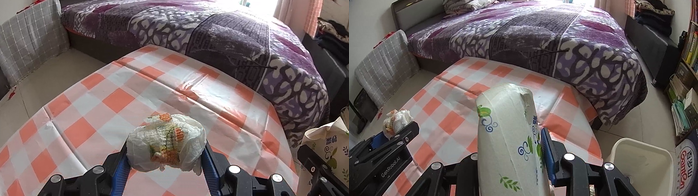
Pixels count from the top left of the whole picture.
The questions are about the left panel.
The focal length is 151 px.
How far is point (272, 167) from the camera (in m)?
0.220
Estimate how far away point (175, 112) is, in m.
0.305
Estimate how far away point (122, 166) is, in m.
0.084
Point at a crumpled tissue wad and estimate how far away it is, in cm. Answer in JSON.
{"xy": [166, 142], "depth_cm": 9.1}
